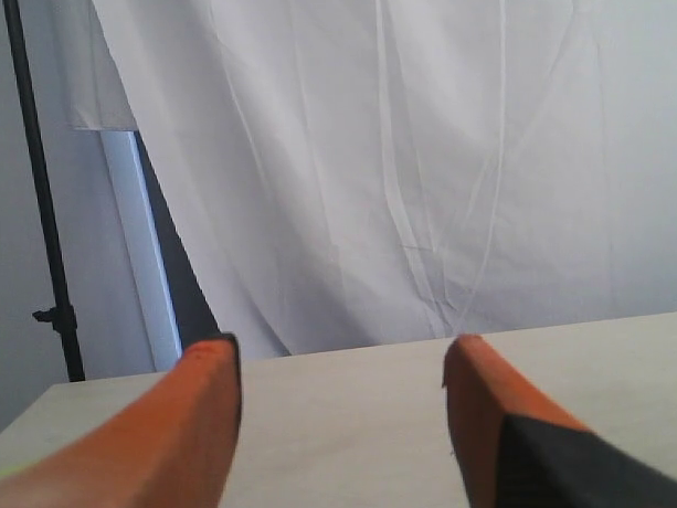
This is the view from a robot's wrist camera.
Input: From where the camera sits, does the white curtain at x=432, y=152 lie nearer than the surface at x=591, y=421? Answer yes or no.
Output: No.
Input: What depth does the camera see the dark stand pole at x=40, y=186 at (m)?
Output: 0.773 metres or so.
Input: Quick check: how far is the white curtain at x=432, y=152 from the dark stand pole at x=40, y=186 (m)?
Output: I'd say 0.560 metres.
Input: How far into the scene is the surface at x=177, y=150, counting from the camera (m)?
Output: It's 0.816 metres away.
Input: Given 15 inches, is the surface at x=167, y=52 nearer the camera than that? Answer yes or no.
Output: No.
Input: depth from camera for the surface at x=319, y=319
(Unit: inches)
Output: That's 34.9 inches.
